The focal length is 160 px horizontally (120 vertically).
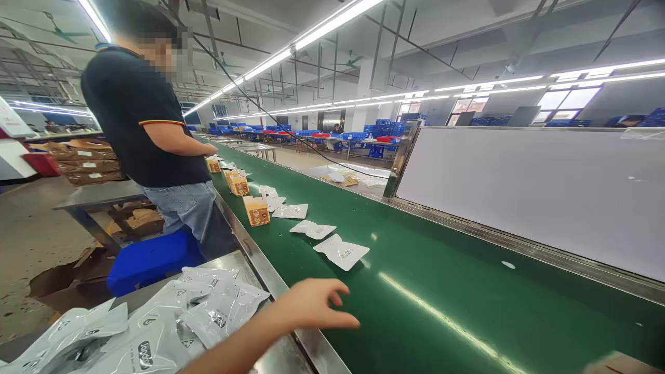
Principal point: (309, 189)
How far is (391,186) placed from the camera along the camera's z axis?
0.82m

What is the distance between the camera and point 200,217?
85.1 cm

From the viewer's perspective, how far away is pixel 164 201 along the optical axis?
772mm

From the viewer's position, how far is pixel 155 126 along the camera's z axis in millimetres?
543

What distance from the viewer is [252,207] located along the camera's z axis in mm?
589

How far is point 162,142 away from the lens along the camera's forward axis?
0.58 meters

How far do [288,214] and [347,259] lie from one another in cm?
33.0

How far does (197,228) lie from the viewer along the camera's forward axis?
89.0 centimetres

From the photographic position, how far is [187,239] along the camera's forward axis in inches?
36.85

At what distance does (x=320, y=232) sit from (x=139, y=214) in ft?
7.38

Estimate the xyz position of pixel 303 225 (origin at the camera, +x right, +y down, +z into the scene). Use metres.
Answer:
(-0.022, 0.173, 0.591)

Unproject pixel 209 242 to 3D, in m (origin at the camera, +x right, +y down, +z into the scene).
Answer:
(-0.560, 0.398, 0.925)

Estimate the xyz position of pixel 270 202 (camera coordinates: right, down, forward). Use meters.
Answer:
(-0.187, 0.085, 0.786)

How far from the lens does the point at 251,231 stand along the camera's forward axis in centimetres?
61.1
